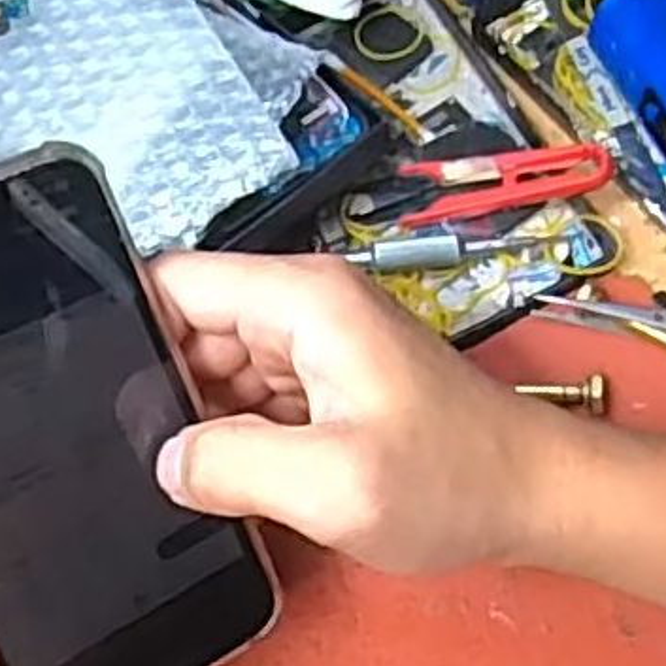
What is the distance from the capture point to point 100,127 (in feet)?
1.239

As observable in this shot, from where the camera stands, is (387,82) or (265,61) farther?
(387,82)

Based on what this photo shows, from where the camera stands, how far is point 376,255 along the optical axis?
38.9 cm

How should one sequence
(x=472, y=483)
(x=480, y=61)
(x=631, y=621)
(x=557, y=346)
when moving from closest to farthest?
(x=472, y=483), (x=631, y=621), (x=557, y=346), (x=480, y=61)

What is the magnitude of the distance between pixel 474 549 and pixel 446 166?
0.177 meters

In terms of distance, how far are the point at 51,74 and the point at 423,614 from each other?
0.756ft

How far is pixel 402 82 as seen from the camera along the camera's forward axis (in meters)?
0.437

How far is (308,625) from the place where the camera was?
355mm

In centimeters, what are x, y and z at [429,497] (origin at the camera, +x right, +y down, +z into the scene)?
(2.3, 3.9, 25.7)

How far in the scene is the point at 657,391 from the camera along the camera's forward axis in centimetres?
36.1

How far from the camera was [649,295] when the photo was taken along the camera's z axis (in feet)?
1.246

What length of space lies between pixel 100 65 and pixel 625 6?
198 mm

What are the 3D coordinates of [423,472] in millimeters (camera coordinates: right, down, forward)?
(22, 33, 256)

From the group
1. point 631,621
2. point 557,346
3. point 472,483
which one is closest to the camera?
point 472,483

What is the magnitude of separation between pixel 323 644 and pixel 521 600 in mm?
65

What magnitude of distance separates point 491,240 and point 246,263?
13.5cm

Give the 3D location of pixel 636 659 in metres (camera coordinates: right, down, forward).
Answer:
(0.094, 0.101, 0.329)

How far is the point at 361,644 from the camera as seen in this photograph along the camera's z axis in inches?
13.78

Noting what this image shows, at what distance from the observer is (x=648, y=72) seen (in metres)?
0.379

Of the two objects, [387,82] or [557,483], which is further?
[387,82]

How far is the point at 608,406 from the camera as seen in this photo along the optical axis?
36.6cm

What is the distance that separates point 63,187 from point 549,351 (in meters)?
0.185

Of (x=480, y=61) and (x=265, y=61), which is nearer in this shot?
(x=265, y=61)
